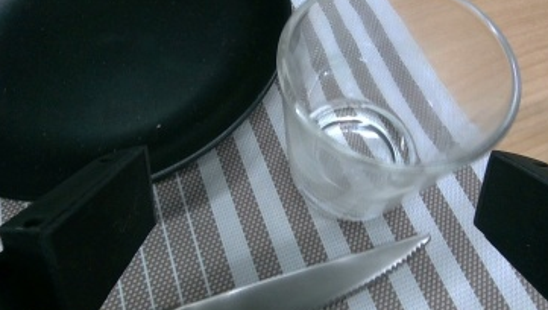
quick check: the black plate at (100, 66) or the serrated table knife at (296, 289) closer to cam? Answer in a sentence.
For the black plate at (100, 66) versus the serrated table knife at (296, 289), closer to the camera is the serrated table knife.

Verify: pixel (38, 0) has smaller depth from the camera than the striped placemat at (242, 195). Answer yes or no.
No.

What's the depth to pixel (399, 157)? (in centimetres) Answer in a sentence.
The distance between the lens and pixel (399, 157) is 17.6 centimetres.

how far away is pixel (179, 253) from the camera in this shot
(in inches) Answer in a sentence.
The z-distance from the camera to pixel (179, 253) is 6.3 inches.

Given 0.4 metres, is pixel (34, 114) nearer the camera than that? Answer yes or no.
Yes.

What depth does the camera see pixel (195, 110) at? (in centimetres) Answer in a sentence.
Pixel (195, 110) sits 17.9 centimetres from the camera.

